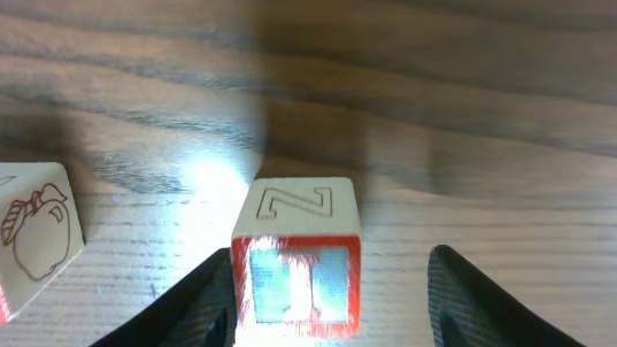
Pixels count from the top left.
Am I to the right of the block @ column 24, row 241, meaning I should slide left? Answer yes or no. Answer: yes
